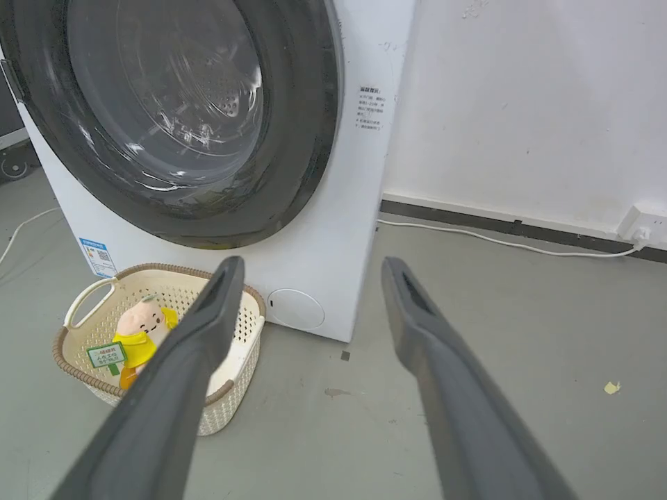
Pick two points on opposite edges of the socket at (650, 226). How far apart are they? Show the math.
Real size ≈ 10.2 cm
Edges: (626, 216), (664, 233)
Size in the image = sqrt((664 - 626)^2 + (233 - 216)^2) = 42 px
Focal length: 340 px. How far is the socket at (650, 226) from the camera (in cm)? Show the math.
Distance from the camera = focal length * real size / size in the image = 340 * 10.2 / 42 = 82.6 cm
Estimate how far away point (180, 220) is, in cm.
53.4
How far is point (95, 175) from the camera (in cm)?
53.3
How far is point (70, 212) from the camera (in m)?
0.67
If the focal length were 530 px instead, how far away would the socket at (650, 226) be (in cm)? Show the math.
Distance from the camera = focal length * real size / size in the image = 530 * 10.2 / 42 = 128.7 cm
